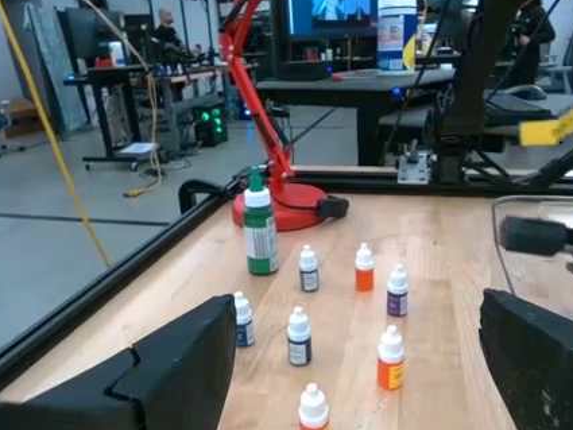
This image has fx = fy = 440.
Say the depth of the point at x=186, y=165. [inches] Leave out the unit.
153.3
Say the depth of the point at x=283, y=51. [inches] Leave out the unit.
47.7
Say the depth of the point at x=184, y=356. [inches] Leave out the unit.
2.9
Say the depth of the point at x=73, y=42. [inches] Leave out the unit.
141.9
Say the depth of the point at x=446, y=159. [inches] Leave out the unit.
27.4
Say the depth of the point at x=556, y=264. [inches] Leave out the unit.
17.8
